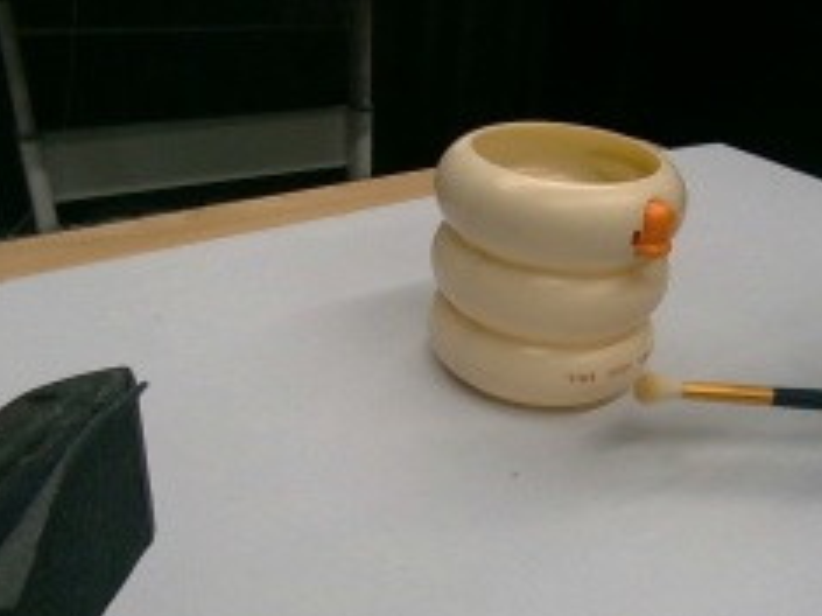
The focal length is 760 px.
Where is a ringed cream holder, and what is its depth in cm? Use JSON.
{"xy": [561, 194], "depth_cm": 27.6}
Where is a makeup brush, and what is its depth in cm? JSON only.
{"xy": [659, 386], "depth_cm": 30.0}
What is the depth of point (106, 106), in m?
1.56
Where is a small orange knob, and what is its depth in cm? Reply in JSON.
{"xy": [659, 225], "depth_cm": 28.0}
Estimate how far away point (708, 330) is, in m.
0.40
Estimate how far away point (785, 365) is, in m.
0.37
